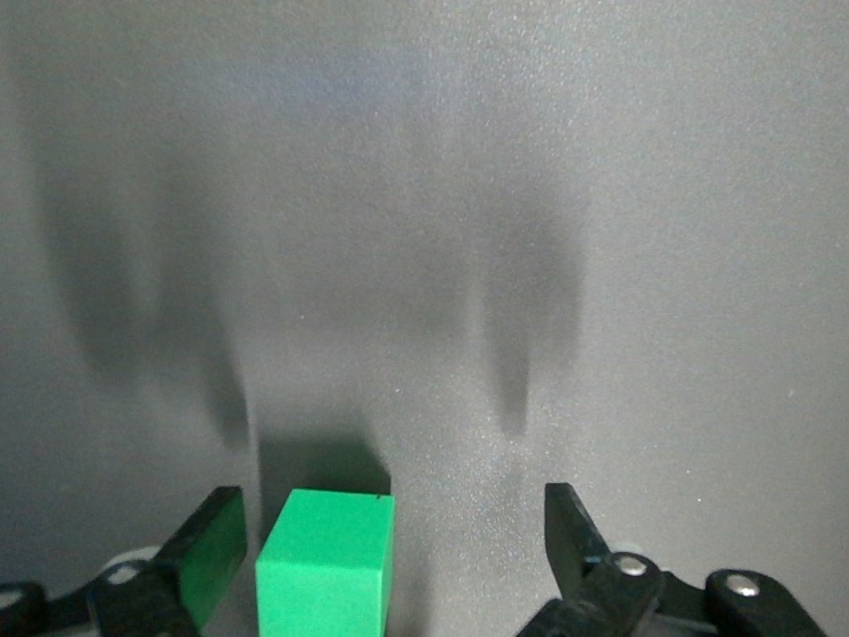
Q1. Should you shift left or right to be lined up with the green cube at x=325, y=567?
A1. Left.

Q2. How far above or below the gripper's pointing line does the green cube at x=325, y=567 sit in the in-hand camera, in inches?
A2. Down 0.1 inches.

